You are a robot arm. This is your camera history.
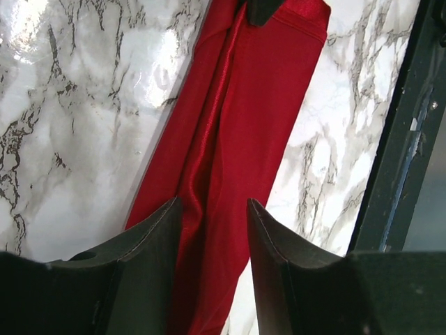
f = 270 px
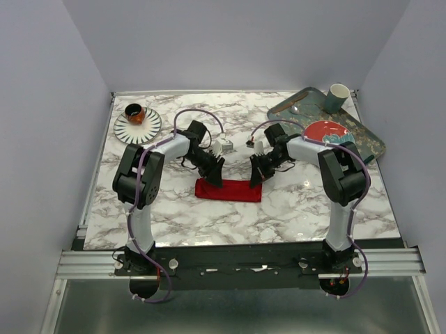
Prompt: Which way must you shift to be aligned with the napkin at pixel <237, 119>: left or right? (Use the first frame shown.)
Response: right

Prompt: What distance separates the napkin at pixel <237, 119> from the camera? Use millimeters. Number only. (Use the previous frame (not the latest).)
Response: 173

